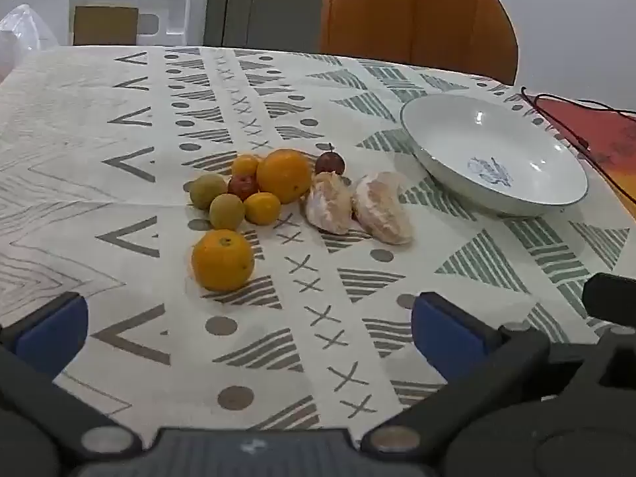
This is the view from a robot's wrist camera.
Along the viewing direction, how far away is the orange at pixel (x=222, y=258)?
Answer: 28.7 cm.
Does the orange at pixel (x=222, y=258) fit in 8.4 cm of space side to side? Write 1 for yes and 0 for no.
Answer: 1
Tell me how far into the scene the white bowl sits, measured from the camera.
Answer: 49.9 cm.
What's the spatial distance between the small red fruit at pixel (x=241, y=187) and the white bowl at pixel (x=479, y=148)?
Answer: 29.2 cm.
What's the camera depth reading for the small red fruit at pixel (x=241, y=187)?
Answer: 36.9 cm.
